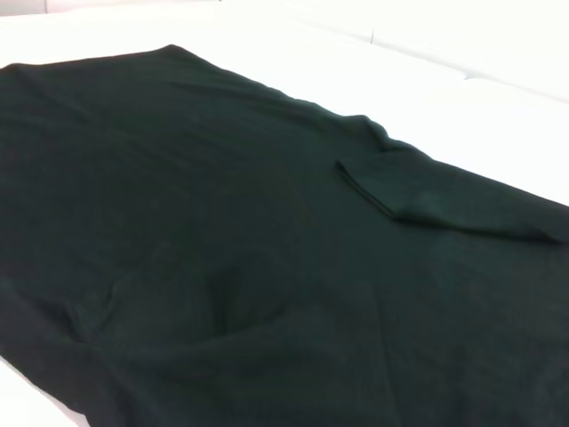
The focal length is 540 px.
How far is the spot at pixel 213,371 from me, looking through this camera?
286 mm
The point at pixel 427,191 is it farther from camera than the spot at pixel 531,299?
Yes
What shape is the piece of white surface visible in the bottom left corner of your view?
Roughly a triangle
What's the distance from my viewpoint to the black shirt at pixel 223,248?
386 mm
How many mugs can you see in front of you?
I can't see any mugs.
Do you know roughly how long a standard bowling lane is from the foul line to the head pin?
It's 60 feet, or about 18.3 metres.
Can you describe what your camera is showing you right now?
A dark piece of fabric, which looks like a garment, is spread over a bright white surface and fills most of the view. It has some soft wrinkles, and a part towards the right is folded or overlapping. The white surface shows along the top and in the bottom left corner.
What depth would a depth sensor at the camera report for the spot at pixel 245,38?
931 mm
